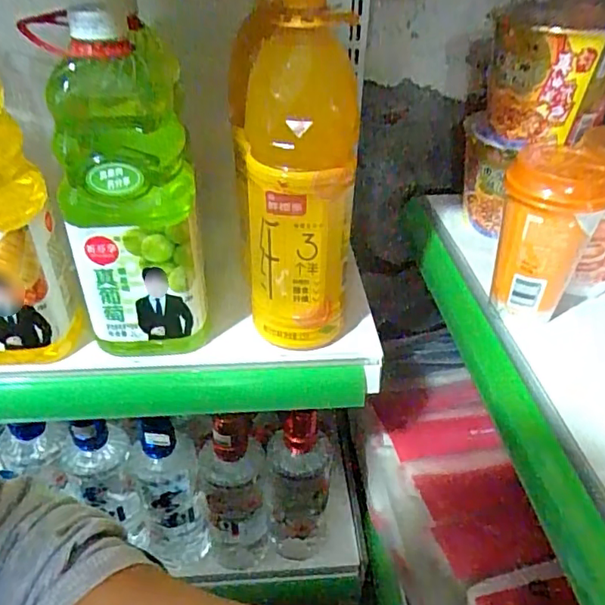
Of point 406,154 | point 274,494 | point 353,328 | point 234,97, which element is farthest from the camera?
point 406,154

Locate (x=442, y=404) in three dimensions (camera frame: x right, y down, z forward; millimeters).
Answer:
(179, 132, 719)

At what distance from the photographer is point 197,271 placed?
502mm

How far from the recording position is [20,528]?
293mm

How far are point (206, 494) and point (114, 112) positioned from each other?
1.297ft

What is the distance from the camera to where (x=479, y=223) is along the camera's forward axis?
2.124ft

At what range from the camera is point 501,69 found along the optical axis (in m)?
0.560

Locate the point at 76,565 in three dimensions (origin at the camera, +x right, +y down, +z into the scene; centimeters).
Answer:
(-11.5, 13.4, 27.8)

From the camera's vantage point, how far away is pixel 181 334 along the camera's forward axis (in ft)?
1.742

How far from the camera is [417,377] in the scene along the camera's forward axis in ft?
2.503

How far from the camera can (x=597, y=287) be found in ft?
1.785

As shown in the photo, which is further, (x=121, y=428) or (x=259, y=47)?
(x=121, y=428)

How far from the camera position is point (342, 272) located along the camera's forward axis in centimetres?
54.5

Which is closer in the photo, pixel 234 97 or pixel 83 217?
pixel 83 217

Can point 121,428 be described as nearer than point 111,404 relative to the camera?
No

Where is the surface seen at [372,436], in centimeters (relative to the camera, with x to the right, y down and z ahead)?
(8.7, 16.7, 69.3)

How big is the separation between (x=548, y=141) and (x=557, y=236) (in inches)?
6.27

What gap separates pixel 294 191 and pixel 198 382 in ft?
0.672

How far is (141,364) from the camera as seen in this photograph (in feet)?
1.749

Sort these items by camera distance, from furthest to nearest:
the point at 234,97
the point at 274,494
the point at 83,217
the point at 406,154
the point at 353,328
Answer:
the point at 406,154 > the point at 274,494 > the point at 353,328 > the point at 234,97 > the point at 83,217

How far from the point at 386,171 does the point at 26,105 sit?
0.508m

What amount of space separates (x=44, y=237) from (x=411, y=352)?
469 millimetres

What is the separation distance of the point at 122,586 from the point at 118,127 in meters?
0.314
